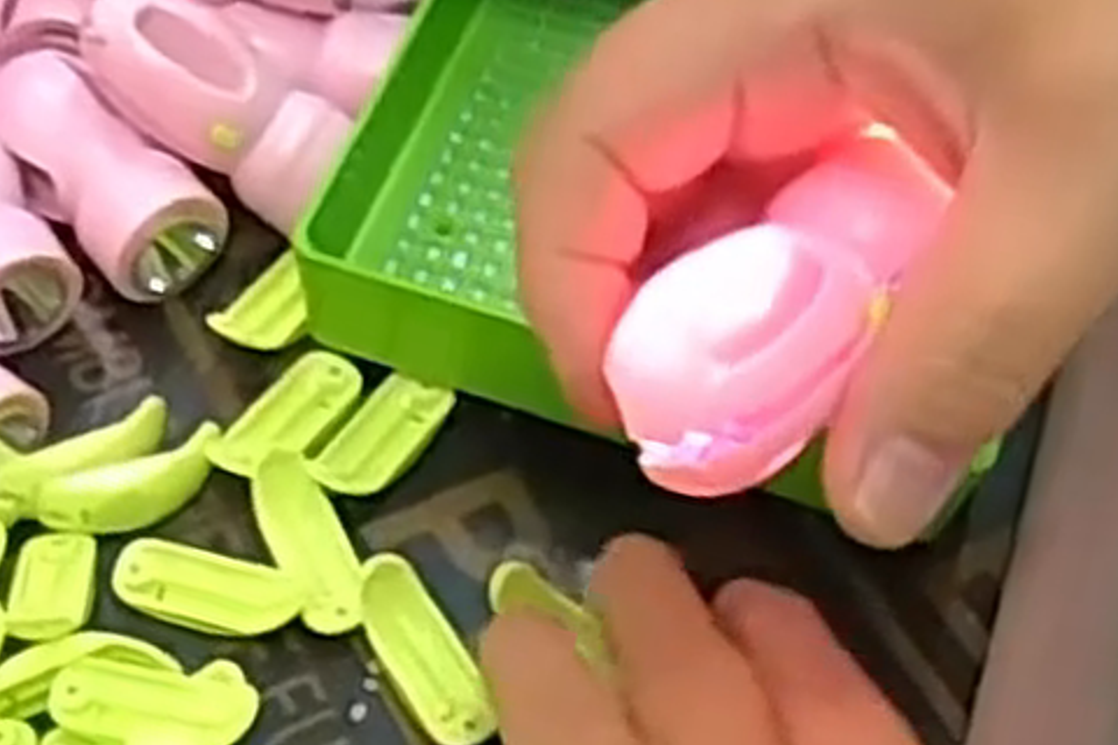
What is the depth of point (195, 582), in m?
0.35
